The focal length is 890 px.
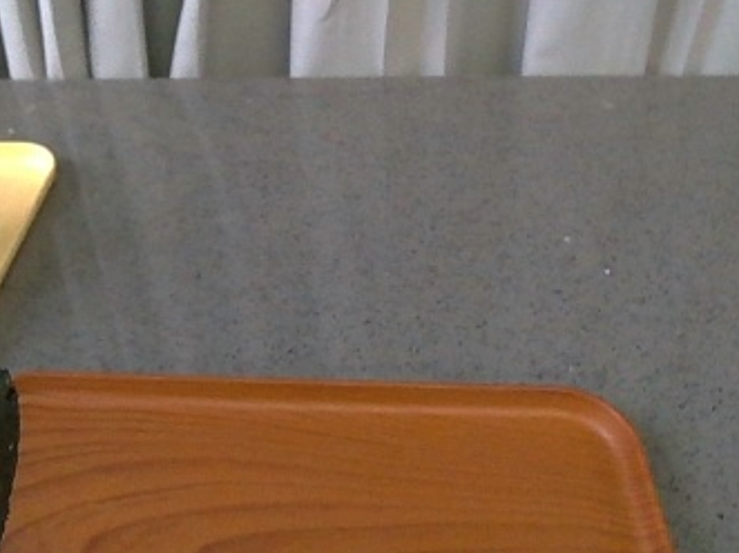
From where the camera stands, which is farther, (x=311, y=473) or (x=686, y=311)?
(x=686, y=311)

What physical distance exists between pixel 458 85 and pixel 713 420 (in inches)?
13.74

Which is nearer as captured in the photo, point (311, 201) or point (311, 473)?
point (311, 473)

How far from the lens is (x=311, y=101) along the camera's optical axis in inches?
26.04

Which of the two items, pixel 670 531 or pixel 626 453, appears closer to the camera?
pixel 670 531

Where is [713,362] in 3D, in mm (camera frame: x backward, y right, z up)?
(-453, 169, -41)

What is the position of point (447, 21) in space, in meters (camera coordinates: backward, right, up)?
(-0.670, 0.059, 0.196)

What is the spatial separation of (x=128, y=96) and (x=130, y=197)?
0.462 feet

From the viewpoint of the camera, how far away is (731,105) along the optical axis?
2.178ft

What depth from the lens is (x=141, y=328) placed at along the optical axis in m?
0.46

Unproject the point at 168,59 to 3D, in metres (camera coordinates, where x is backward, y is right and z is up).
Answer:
(-0.711, -0.165, 0.179)

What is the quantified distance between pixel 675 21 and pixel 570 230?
0.801ft

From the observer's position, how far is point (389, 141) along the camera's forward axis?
2.019 ft

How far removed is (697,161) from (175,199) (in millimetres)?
347

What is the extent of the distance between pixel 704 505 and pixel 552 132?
31.3 centimetres

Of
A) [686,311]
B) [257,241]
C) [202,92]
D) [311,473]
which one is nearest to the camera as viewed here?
[311,473]

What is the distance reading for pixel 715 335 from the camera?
469mm

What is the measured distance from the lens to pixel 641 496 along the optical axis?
0.38 metres

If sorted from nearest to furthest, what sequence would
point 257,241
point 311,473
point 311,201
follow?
point 311,473, point 257,241, point 311,201

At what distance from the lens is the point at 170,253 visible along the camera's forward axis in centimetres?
51.3

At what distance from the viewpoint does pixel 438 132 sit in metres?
0.63

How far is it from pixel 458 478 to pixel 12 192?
0.34 meters

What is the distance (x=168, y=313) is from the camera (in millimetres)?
472
